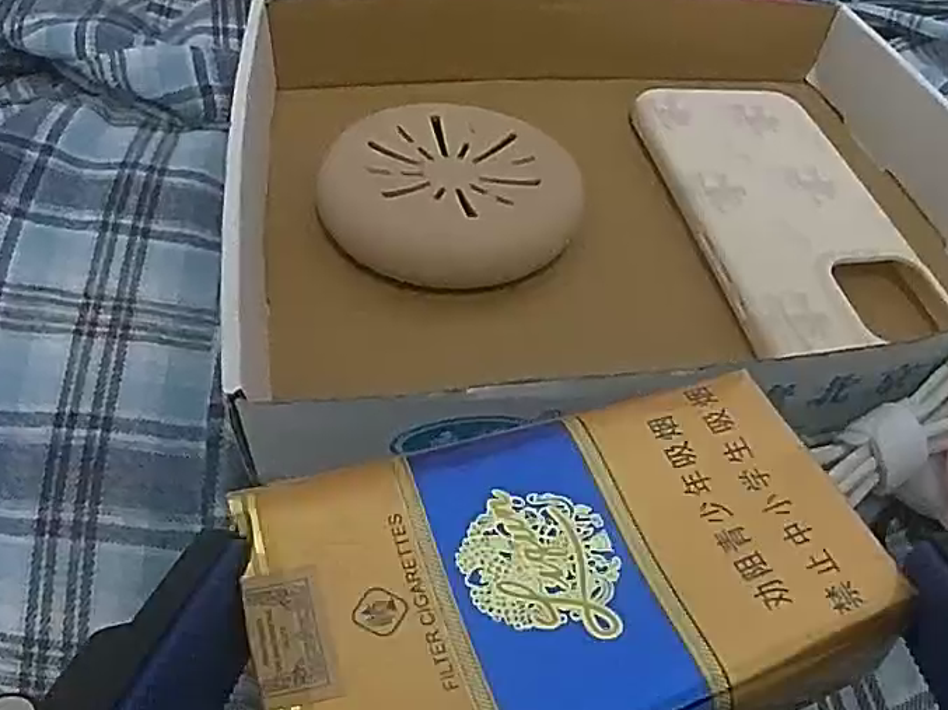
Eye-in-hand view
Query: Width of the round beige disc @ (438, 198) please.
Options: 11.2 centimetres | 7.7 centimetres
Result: 7.7 centimetres
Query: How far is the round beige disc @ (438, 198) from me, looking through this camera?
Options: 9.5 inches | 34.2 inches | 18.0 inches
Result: 9.5 inches
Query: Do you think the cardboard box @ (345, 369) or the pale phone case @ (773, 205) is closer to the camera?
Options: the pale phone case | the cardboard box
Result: the cardboard box
